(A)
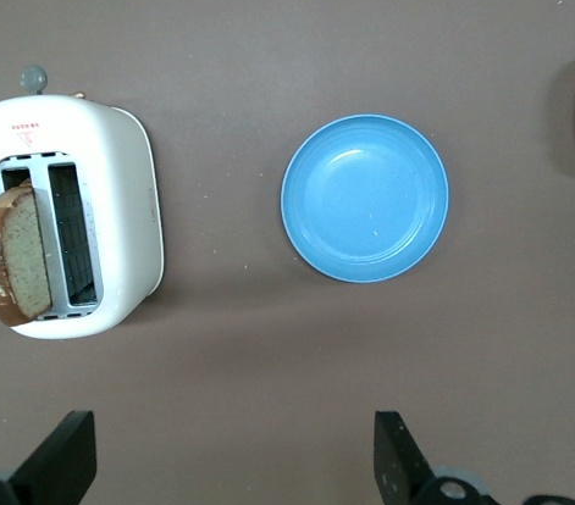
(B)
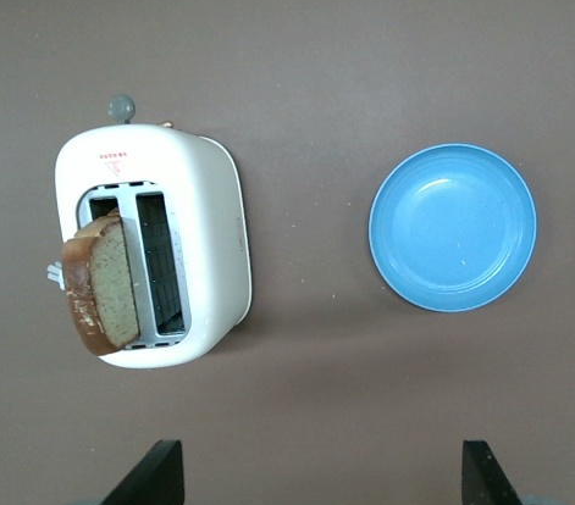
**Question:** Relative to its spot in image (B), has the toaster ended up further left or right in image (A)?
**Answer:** Left

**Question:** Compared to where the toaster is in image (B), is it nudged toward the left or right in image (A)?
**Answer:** Left

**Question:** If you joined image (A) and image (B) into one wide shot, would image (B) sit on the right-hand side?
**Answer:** No

